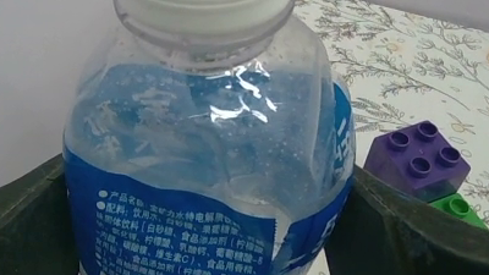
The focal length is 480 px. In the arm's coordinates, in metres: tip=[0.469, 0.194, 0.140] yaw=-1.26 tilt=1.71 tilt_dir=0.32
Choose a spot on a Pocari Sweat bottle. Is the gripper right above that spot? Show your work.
Pocari Sweat bottle: pixel (209, 138)
Spot straight below the gripper: (204, 157)
Offset right in the image: about -0.002 m
Offset up in the image: about -0.036 m (measured in the arm's xy plane; from this camera angle, the point appears above the landing spot)
Image right, in the arm's axes = (cos(yaw), sin(yaw)) = (cos(-1.26), sin(-1.26)) = (0.306, -0.952)
Image up, in the arm's axes = (-sin(yaw), cos(yaw)) = (0.952, 0.306)
Move = offset right * image right + offset up * image up = -0.002 * (0.306, -0.952) + (-0.036) * (0.952, 0.306) = (-0.035, -0.009) m
New position = tip + move = (0.469, 0.194) + (-0.035, -0.009) = (0.434, 0.185) m
Length of the move = sqrt((-0.035)^2 + (-0.009)^2) = 0.036 m
Lined up (within 0.02 m)? 0.036 >= 0.02, so no
